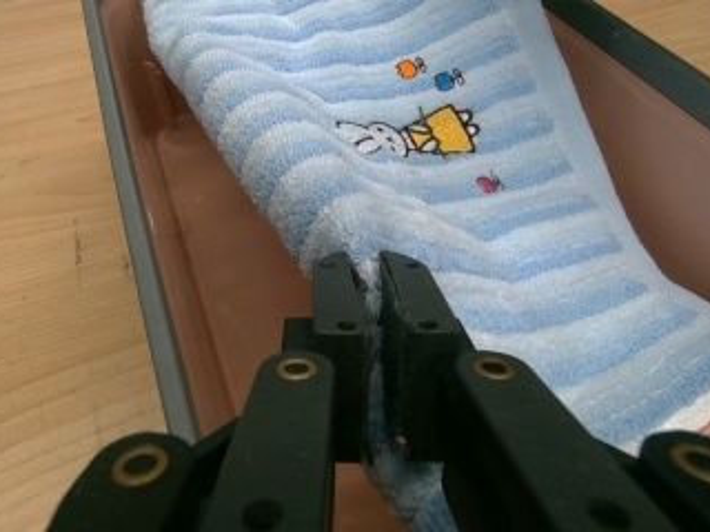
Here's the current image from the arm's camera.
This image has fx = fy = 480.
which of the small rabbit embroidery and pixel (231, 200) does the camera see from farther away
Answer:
pixel (231, 200)
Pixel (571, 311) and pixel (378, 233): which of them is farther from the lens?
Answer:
pixel (571, 311)
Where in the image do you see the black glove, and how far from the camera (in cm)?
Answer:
no black glove in view
